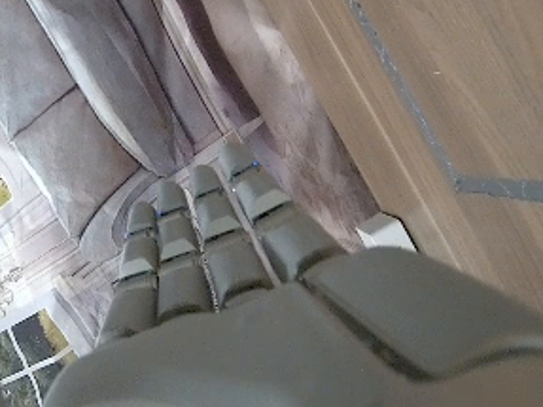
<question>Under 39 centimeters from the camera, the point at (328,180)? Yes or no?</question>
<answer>no</answer>
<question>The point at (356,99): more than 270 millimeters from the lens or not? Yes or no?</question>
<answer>yes</answer>
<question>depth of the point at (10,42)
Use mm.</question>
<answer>592 millimeters.</answer>
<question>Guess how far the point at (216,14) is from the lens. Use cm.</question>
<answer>It's roughly 67.9 centimeters from the lens.</answer>
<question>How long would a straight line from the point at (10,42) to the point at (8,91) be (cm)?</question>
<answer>About 7.1 centimeters apart.</answer>
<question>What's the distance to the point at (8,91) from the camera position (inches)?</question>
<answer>Somewhere near 23.7 inches.</answer>
